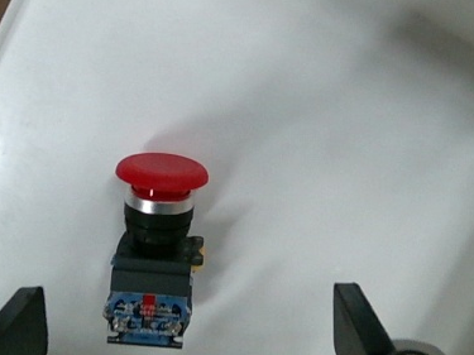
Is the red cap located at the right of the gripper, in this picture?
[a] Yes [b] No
[b] No
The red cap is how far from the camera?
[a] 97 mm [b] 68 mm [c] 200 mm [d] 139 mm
[c] 200 mm
